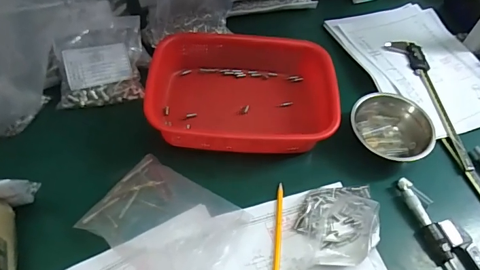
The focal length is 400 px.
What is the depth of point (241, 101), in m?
0.615
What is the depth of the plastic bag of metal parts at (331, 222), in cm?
54.7
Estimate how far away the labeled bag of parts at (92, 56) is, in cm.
67.4
